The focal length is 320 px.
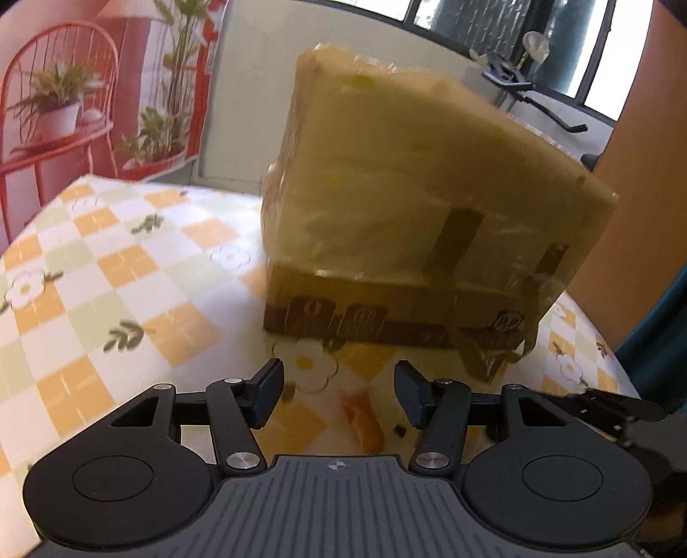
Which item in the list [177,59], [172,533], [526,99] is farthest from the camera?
[526,99]

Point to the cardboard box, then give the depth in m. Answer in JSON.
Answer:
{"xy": [411, 206], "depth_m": 0.194}

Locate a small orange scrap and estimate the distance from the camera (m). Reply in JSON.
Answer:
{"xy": [365, 422], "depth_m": 0.234}

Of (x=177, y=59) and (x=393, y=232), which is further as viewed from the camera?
(x=177, y=59)

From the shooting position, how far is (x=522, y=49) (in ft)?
4.151

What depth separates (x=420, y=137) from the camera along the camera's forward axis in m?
0.163

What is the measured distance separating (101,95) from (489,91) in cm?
181.5

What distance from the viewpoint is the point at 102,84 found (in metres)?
0.586

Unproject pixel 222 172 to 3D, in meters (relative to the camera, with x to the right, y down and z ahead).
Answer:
(-0.621, -0.625, 1.512)

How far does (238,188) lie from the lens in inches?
59.58

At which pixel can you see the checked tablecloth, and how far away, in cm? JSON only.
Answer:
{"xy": [107, 274], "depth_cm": 25.8}

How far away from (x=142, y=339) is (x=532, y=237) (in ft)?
1.073

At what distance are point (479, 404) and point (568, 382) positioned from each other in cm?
36.2

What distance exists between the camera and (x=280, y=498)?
0.049m

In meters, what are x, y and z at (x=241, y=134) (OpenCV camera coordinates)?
(-0.497, -0.785, 1.408)

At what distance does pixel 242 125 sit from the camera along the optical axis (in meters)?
1.374

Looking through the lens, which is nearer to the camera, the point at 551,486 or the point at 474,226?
the point at 551,486

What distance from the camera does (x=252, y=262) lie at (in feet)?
1.100

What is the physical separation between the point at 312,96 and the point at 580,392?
445 mm

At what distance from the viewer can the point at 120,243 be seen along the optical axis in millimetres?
294
